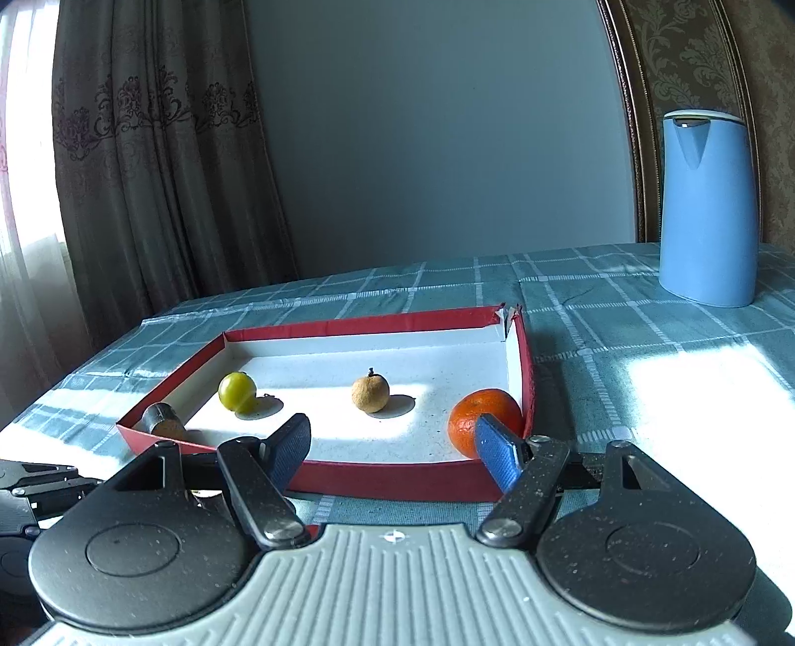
In the real world, how wide is the longan? Answer in a sentence. Answer: It's about 2.9 centimeters across.
Tell me the distance from the camera to the red tray. Tell me briefly. Answer: Roughly 18.2 centimeters.
Would you say the green tomato or the dark cylinder is farther from the camera? Answer in a sentence. Answer: That would be the green tomato.
